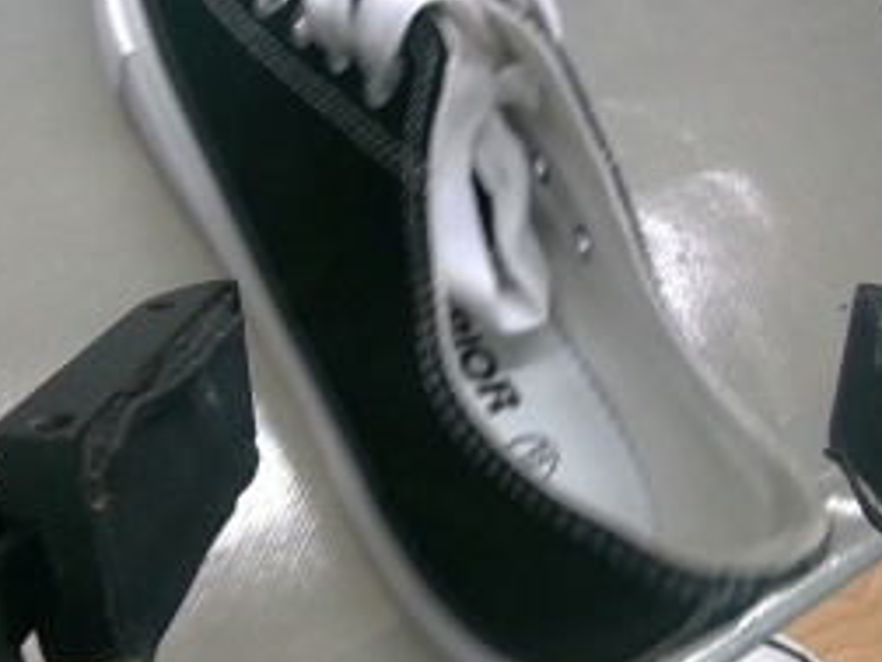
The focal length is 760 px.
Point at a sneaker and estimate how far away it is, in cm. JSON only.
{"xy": [582, 506], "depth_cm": 11.2}
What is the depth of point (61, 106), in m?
0.186
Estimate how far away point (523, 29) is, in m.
0.143
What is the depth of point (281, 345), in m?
0.154
